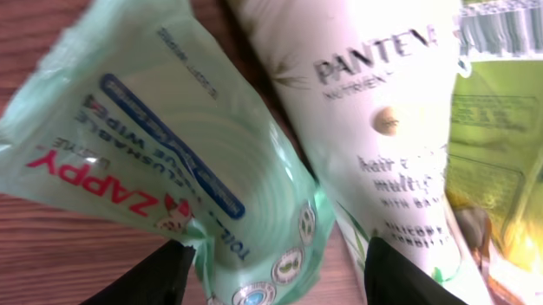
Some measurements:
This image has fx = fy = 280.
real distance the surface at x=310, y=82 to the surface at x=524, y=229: 79 mm
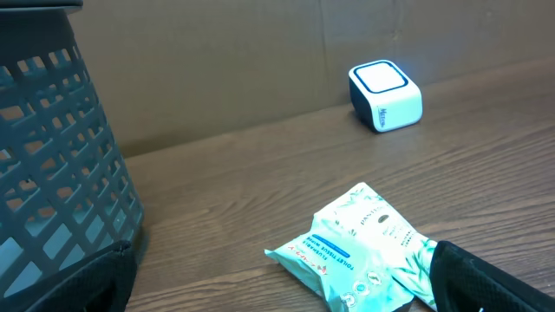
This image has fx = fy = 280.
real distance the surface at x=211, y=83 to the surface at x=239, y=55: 84 mm
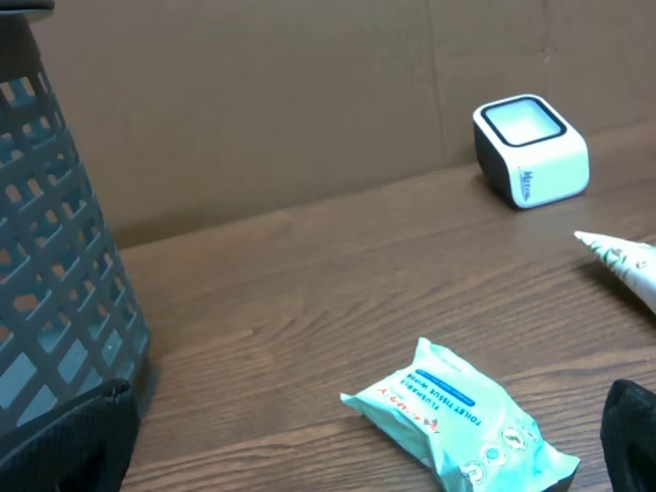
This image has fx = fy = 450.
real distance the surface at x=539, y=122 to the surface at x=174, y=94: 441 mm
